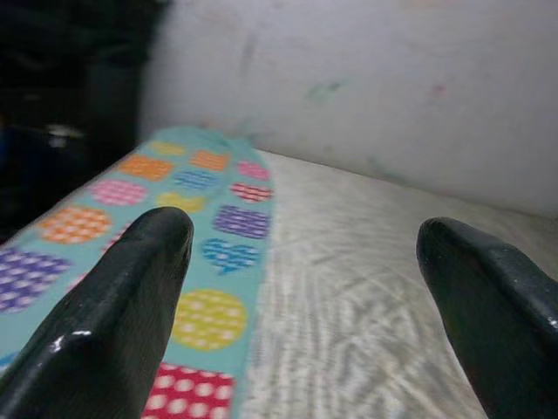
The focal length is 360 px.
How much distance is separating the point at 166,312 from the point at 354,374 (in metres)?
0.547

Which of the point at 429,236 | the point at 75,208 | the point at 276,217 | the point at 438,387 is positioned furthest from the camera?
the point at 276,217

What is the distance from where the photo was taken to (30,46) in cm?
95.5

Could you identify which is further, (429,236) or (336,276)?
(336,276)

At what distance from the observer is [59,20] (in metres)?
0.927

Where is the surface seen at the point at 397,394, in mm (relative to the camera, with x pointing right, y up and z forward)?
(176, -287, 538)

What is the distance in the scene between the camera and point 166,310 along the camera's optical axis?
3.22 inches

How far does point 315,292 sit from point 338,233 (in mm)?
276

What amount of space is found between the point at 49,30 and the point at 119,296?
1.160 m

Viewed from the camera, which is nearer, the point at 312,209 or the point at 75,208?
the point at 75,208

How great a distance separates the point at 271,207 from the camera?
995 mm

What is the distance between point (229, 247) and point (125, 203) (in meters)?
0.275

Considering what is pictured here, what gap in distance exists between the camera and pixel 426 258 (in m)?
0.099

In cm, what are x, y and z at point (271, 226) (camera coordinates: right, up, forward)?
(-2.7, -5.0, 90.3)

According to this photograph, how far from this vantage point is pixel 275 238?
857 millimetres

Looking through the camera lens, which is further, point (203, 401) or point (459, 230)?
point (203, 401)

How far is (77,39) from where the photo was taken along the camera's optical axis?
949 millimetres

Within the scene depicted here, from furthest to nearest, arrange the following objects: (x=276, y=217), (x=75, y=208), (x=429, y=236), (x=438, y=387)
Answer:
(x=276, y=217), (x=75, y=208), (x=438, y=387), (x=429, y=236)

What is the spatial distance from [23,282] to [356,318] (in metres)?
0.571

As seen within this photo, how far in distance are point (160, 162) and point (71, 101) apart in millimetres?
316

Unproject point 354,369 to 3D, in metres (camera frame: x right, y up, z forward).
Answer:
(0.115, -0.259, 0.562)

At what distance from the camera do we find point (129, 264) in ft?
0.223

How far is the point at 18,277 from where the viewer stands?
0.569m
